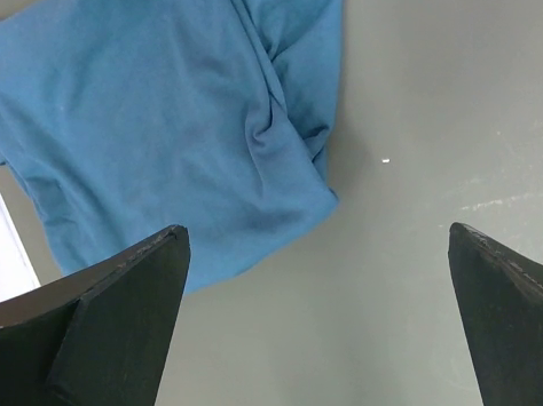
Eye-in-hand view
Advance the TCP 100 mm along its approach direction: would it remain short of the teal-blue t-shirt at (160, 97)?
Yes.
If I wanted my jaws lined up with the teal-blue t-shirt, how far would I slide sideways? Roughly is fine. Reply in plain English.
The sideways correction needed to align the end effector with the teal-blue t-shirt is 98 mm left.
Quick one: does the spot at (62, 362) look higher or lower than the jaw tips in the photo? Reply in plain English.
The spot at (62, 362) is lower in the photo.
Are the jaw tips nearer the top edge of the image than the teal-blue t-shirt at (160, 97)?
No.
